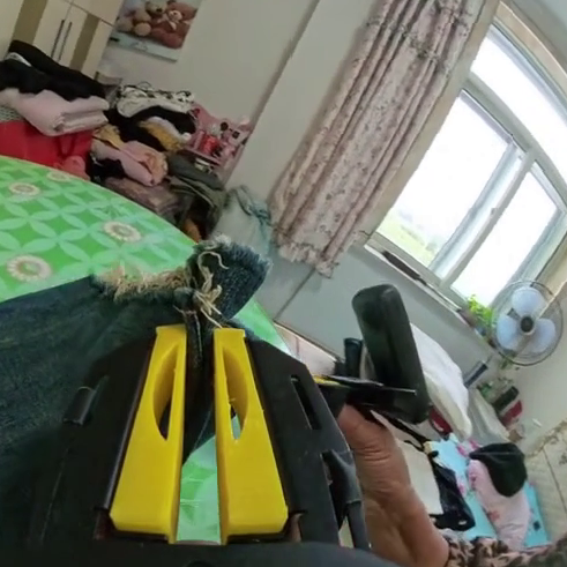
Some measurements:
Judge whether point (245, 163) lies more than 500 cm away from the camera. True or false? False
Judge whether point (425, 129) lies more than 90 cm away from the camera. True or false? True
Judge whether point (405, 158) lies more than 330 cm away from the camera. True or false? False
Judge whether point (134, 134) lies more than 100 cm away from the camera. True or false? True
